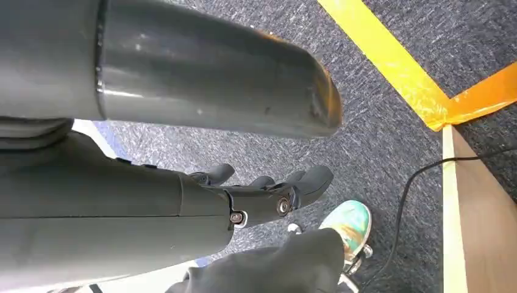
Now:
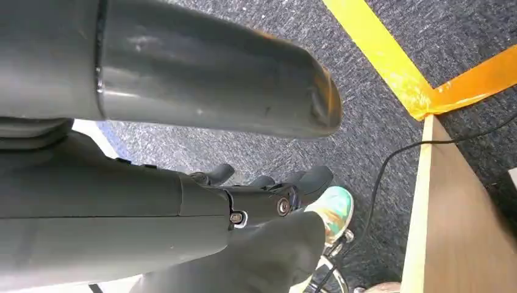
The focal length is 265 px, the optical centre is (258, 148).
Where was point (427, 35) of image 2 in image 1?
[440, 45]
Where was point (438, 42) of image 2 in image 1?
[451, 51]
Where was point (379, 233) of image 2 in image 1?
[399, 248]
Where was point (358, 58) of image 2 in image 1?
[369, 70]
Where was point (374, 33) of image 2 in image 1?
[385, 45]
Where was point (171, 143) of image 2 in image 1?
[182, 160]
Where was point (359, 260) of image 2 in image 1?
[379, 276]
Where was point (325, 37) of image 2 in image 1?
[335, 51]
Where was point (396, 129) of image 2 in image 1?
[412, 140]
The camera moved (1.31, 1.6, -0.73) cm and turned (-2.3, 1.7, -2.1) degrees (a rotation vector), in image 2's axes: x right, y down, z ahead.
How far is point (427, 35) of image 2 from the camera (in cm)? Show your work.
In image 1: (440, 45)
Lens distortion: small
Corrected for the turn = (440, 45) rotated by (2.3, -1.7, 2.1) degrees = (435, 41)
Disparity in x = 435 - 427 = 8 px, too small to triangulate
Depth ≈ 54.6 cm
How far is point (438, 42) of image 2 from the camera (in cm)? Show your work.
In image 1: (451, 51)
Lens distortion: small
Corrected for the turn = (451, 51) rotated by (2.3, -1.7, 2.1) degrees = (446, 48)
Disparity in x = 446 - 438 = 8 px, too small to triangulate
Depth ≈ 54.2 cm
